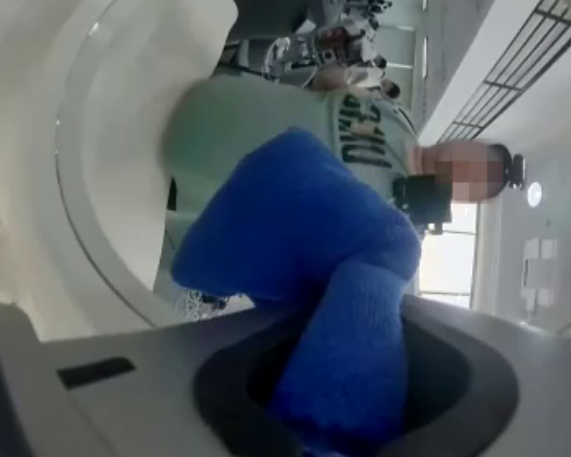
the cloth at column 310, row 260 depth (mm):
109
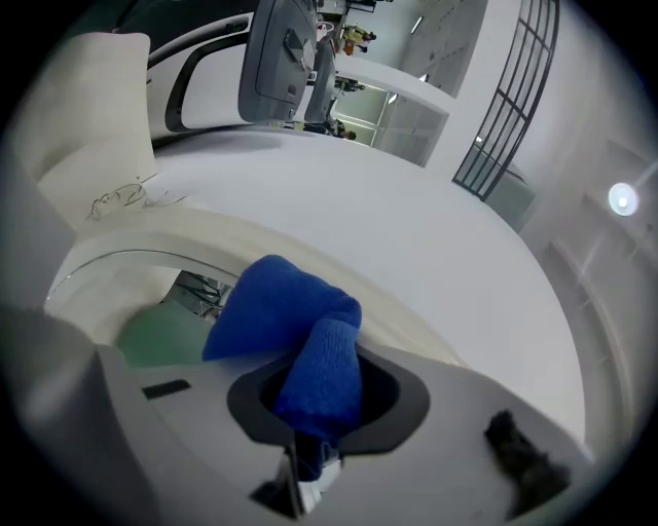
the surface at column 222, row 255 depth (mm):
124
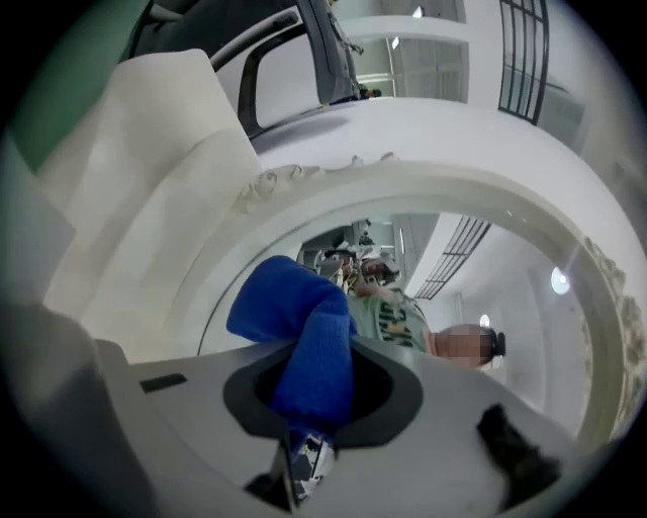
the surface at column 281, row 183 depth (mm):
258
